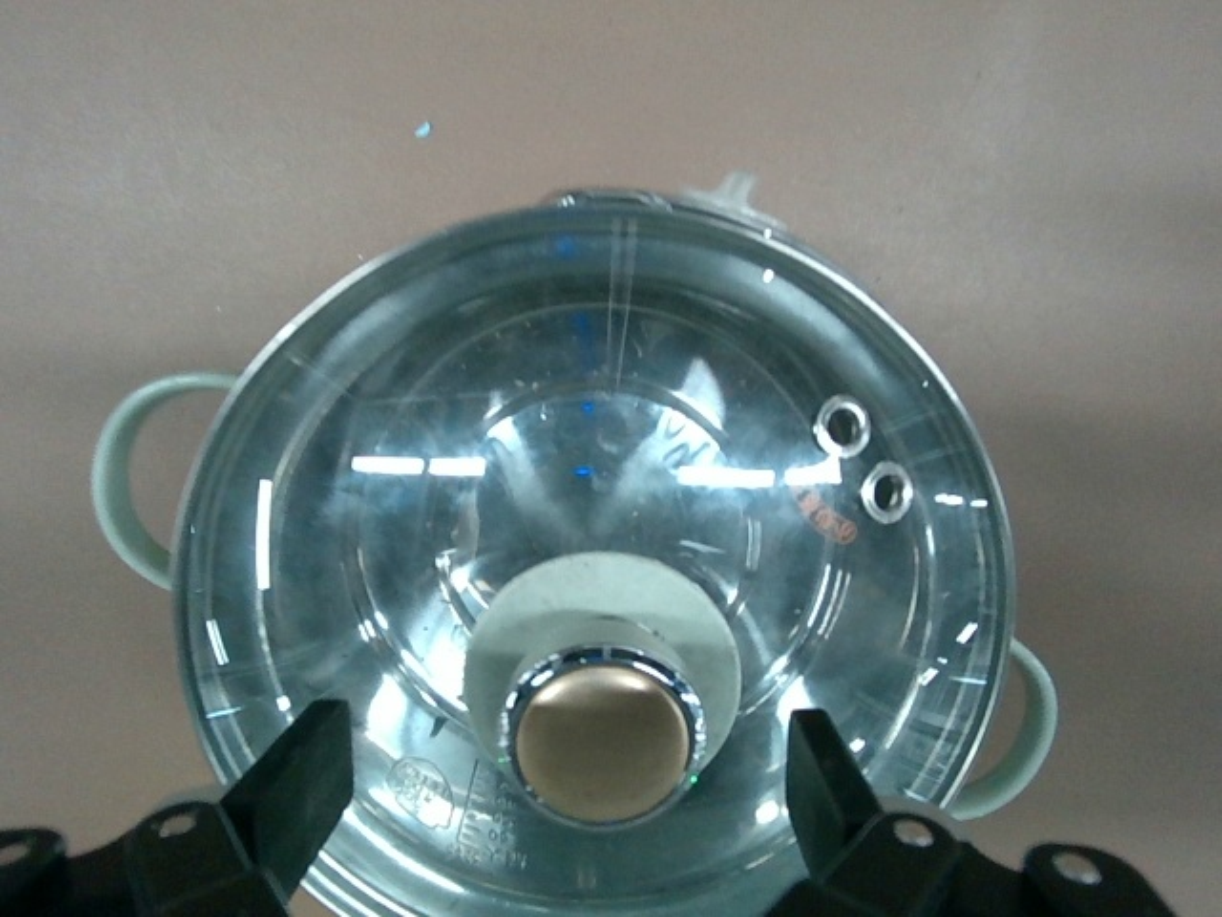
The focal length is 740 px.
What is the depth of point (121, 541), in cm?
21.7
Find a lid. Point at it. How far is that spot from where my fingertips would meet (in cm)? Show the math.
Where the fingertips would meet: pixel (570, 746), depth ≈ 16.4 cm
Lid: pixel (812, 488), depth ≈ 23.0 cm
Ahead = object depth − fingertip depth = 23.0 − 16.4 = 6.6 cm
Right of the fingertips ≈ 7.1 cm
Down from the fingertips ≈ -5.6 cm
Straight-line distance = √(ahead² + right² + down²) = √(6.6² + 7.1² + (-5.6)²) = 11.2 cm
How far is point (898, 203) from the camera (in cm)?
31.7
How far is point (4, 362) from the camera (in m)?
0.325
